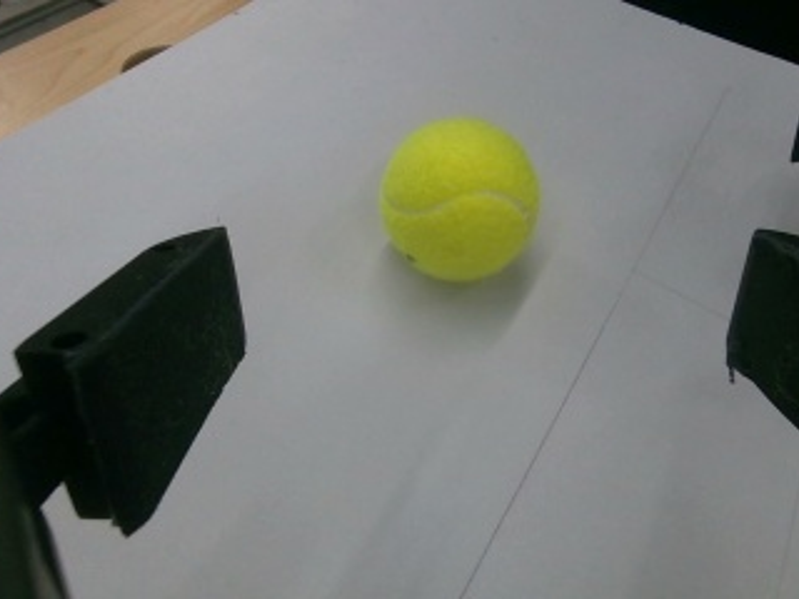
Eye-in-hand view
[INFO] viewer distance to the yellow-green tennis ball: 19.9 cm
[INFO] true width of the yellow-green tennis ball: 6.2 cm
